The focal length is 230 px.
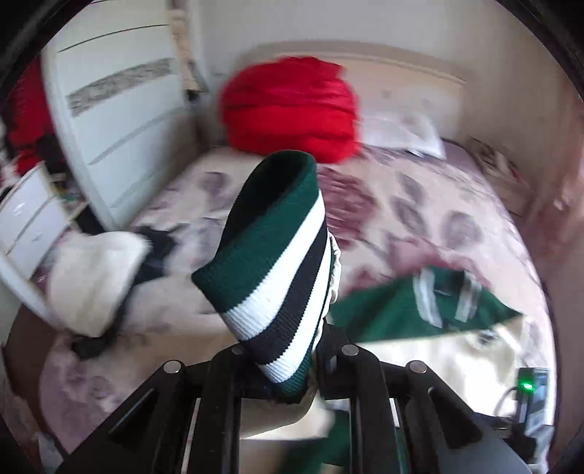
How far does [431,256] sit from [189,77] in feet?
5.855

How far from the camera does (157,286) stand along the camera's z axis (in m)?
0.512

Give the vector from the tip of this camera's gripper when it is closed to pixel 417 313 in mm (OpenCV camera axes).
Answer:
(270, 110, 288)

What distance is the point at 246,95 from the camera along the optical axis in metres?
0.820

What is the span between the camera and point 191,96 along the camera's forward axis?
122.0cm

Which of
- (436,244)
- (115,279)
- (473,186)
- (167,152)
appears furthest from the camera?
(167,152)

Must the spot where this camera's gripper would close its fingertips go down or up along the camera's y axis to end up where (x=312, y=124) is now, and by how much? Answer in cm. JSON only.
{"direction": "up", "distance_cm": 52.9}

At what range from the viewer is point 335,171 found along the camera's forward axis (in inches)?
35.27

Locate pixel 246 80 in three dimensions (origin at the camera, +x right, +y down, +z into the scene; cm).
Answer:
(-21.0, -75.6, 79.3)

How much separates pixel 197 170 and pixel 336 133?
65.8cm

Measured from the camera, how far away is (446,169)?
3.119 ft

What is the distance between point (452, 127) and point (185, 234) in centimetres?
168.2

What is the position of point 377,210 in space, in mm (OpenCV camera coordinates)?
(288, -126, 719)

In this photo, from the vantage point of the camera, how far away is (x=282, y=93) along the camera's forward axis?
0.788 metres

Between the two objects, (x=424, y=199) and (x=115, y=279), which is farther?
(x=424, y=199)

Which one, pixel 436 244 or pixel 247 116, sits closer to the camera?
pixel 436 244

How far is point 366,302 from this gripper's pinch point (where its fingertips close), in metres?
0.381

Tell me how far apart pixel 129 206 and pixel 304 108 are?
1088mm

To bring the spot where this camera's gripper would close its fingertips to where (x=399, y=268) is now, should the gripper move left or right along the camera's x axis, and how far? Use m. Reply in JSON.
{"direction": "right", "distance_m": 0.285}

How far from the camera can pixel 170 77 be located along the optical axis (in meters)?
0.978

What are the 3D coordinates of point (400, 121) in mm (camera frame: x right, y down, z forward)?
(674, -793, 1130)

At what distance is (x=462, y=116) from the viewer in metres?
0.999

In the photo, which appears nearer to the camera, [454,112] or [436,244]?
[436,244]

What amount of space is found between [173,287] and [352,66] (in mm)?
1525

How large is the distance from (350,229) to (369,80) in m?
1.134

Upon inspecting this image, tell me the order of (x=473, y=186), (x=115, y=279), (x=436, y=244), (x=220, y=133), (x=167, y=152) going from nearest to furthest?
(x=115, y=279)
(x=436, y=244)
(x=473, y=186)
(x=167, y=152)
(x=220, y=133)

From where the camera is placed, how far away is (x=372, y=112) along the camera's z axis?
119.9 centimetres
